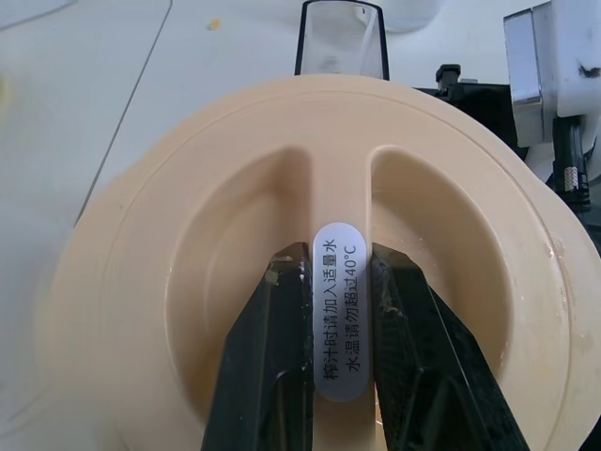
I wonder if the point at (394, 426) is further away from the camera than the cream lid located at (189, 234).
no
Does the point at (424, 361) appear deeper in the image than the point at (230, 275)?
no
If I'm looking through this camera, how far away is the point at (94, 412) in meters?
0.081m
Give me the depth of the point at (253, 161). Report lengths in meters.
0.104m
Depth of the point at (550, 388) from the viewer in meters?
0.085m
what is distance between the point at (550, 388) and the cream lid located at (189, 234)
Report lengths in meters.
0.095m
